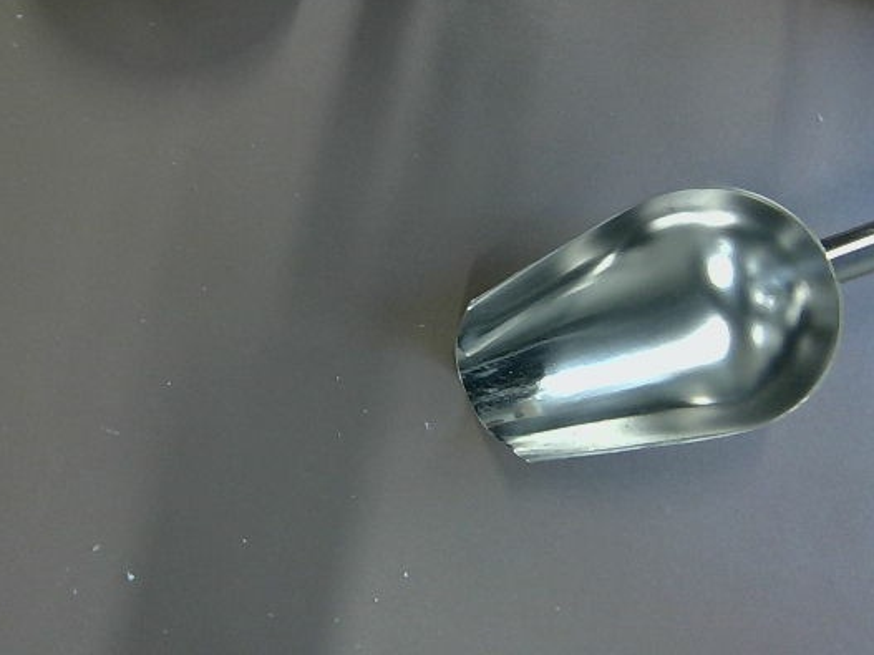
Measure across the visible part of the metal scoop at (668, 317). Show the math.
Physical size ≈ 14.7 cm
Edges: (456, 346), (838, 295)
Size in pixels = √((838 − 456)² + (346 − 295)²) = 385 px
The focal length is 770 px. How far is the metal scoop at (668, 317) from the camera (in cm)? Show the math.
Distance = focal length × physical size / size in pixels = 770 × 14.7 / 385 = 29.4 cm
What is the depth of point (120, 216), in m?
0.35
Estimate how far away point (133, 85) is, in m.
0.36
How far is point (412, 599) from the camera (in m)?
0.32
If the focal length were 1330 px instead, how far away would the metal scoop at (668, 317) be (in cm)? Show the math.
Distance = focal length × physical size / size in pixels = 1330 × 14.7 / 385 = 50.8 cm
